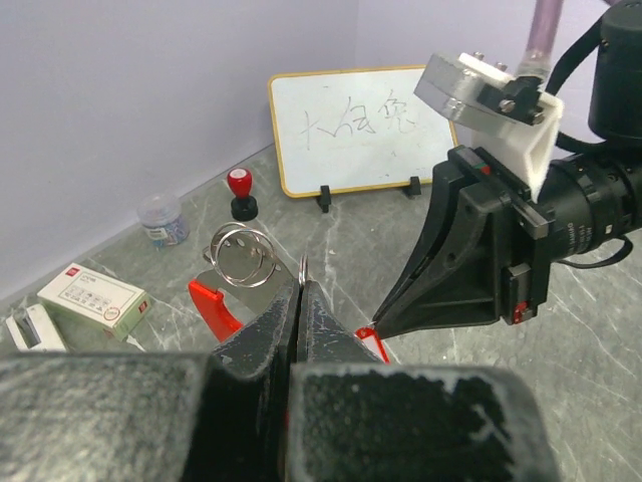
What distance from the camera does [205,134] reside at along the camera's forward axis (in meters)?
0.651

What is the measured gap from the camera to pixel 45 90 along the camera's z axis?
0.442 meters

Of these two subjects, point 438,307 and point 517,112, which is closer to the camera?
point 517,112

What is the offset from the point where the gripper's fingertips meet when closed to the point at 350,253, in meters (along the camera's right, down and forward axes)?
(0.042, -0.005, 0.405)

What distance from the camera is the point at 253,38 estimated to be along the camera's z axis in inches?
24.78

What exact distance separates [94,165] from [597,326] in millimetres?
675

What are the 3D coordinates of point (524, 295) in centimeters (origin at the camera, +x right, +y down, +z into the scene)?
(12.2, 3.1, 23.3)

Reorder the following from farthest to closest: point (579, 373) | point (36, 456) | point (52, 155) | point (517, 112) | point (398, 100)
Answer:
point (398, 100)
point (52, 155)
point (579, 373)
point (517, 112)
point (36, 456)

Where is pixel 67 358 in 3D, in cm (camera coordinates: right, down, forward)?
(-2.3, 1.1, 3.6)

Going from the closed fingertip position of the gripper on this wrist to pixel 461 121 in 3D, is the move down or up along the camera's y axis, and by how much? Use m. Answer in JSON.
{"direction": "up", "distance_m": 0.075}

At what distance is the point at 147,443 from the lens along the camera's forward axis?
30 millimetres

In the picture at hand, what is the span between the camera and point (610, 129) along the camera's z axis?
206 mm

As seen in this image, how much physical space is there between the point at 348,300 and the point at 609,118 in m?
0.343

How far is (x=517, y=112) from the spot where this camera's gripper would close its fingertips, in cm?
11.8

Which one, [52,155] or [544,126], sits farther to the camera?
[52,155]

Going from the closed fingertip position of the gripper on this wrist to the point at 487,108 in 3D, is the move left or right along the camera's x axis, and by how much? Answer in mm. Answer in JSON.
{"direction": "right", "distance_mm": 74}

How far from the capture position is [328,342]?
0.287 feet

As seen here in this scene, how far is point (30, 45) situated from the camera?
1.352 feet

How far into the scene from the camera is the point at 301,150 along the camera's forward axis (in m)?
0.619

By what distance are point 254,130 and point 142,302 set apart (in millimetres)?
401

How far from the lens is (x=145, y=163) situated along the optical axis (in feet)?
1.937

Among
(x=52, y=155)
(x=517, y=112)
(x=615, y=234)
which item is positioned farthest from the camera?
(x=52, y=155)

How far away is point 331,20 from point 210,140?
32.8cm

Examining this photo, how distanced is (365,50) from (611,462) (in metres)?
0.767

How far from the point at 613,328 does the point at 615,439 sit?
0.459 feet

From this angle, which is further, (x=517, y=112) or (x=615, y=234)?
(x=615, y=234)

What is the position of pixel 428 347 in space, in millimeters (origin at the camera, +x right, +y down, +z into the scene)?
(124, 119, 448)
